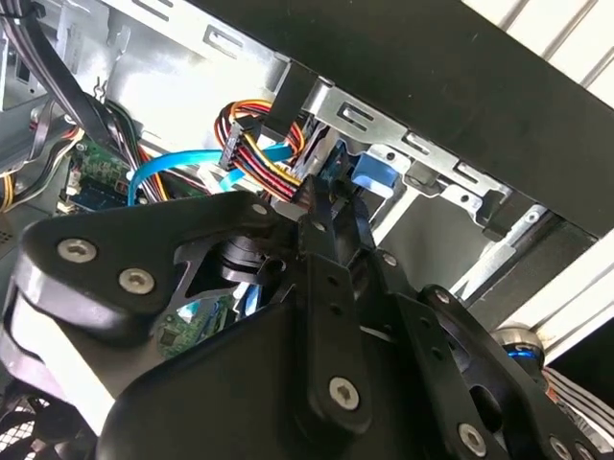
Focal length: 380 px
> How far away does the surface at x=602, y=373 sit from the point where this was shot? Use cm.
57.5
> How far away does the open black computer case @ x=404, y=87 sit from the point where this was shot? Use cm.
11.5
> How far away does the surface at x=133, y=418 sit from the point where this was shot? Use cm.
5.3
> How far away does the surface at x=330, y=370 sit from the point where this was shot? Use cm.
6.6
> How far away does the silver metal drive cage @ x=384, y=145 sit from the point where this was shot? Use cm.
14.0
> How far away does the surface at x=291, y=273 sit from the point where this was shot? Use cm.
10.1
